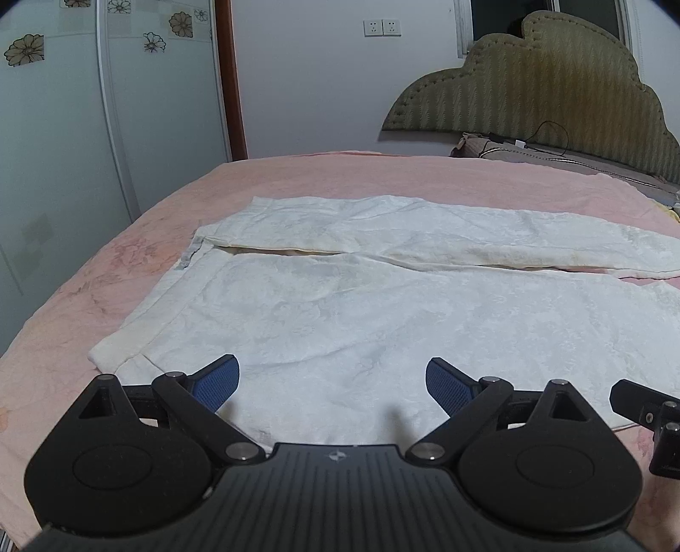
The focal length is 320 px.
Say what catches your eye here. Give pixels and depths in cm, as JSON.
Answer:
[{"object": "pink bed", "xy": [297, 178], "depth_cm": 62.5}]

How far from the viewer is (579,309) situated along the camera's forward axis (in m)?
0.240

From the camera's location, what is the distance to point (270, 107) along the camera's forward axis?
1.477 metres

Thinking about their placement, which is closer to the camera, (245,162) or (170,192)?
(245,162)

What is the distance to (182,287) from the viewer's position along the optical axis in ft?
0.965

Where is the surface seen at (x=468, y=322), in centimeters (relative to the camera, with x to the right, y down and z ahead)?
(10.8, 2.9, 24.4)

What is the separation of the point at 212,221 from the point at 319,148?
1.275 meters

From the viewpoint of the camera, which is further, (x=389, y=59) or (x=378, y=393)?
(x=389, y=59)

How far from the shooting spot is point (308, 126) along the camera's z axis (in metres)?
1.506

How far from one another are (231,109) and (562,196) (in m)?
1.600

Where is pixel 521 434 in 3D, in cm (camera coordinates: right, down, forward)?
(4.4, 3.5, 6.0)

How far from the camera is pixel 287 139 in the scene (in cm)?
156.3

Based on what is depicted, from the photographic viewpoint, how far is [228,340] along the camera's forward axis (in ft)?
0.785

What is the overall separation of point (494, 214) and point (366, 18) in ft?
4.586

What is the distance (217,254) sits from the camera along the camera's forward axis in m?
0.338

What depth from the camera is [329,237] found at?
0.338 metres

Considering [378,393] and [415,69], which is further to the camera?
[415,69]

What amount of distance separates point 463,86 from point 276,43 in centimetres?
96.7
